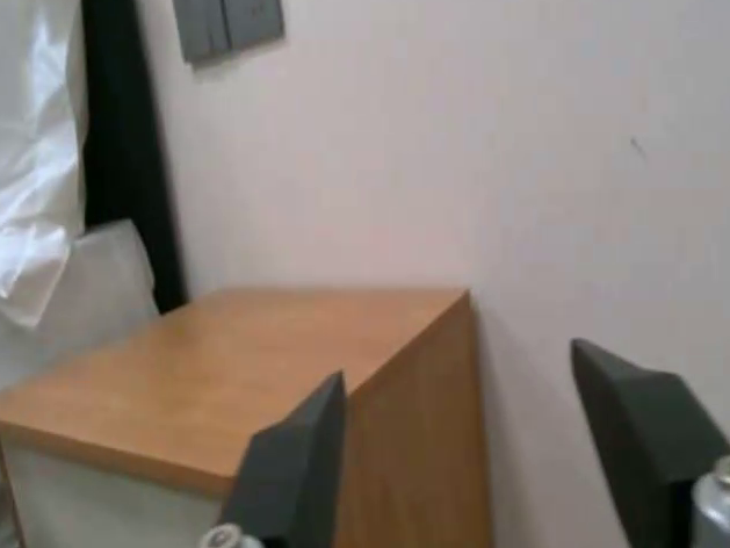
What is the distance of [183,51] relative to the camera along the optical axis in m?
0.788

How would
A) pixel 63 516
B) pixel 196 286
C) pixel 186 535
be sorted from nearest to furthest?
pixel 186 535 → pixel 63 516 → pixel 196 286

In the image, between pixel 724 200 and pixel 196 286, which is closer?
pixel 724 200

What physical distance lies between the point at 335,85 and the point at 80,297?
1.241 feet

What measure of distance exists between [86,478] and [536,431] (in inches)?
17.05

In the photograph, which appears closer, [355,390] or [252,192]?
[355,390]

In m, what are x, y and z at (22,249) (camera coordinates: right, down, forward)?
(-0.388, -0.020, 0.693)

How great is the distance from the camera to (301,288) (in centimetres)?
75.4

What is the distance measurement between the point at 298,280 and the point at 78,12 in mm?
391

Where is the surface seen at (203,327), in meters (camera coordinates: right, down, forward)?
(-0.181, 0.047, 0.668)

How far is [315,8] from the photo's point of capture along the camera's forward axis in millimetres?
662

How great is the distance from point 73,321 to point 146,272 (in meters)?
0.130

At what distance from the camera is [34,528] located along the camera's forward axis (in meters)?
0.578

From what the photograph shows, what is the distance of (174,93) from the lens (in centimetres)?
81.8

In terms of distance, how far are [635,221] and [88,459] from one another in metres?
0.482

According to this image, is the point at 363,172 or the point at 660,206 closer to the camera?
the point at 660,206

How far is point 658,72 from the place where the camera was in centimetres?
46.9

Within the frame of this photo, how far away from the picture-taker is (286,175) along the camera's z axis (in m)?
0.736

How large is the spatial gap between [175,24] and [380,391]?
0.524 m

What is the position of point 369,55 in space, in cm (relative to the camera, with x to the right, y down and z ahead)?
(0.7, -17.8, 63.2)

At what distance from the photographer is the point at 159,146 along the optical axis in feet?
2.792

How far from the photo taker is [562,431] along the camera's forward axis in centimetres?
58.3

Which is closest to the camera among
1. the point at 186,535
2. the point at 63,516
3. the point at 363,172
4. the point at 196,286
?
the point at 186,535
